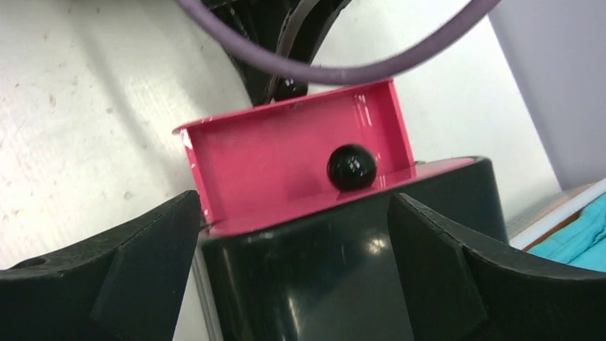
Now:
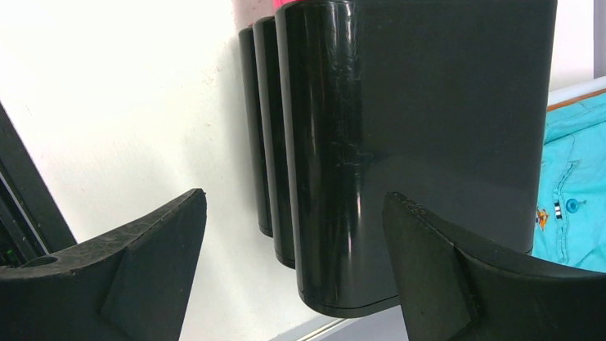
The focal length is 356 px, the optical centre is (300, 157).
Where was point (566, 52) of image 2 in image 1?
[524, 168]
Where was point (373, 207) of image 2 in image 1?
out of view
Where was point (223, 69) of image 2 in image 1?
hidden
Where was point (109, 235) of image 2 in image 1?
on the gripper
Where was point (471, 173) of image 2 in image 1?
out of view
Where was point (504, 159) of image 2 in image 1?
out of view
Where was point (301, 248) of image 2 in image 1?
out of view
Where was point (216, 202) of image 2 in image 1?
out of view
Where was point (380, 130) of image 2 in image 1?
out of view
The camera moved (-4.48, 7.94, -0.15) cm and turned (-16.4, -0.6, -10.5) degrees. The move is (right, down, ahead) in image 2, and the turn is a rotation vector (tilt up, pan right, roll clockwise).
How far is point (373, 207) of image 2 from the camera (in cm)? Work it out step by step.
Match in image 1: out of view, so can't triangulate
Depth by eye ≈ 20.8 cm
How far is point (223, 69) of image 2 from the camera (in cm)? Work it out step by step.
Match in image 1: hidden, so can't triangulate
Depth by eye ≈ 34.1 cm
